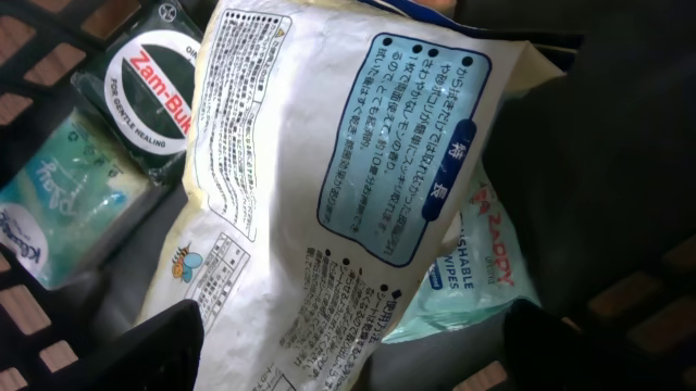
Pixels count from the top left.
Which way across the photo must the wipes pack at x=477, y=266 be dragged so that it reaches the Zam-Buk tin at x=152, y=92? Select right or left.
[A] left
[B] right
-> [A]
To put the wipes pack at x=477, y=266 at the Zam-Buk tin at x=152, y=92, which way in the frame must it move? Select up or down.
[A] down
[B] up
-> [B]
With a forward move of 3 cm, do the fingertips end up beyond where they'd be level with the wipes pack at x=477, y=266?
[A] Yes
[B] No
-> [B]
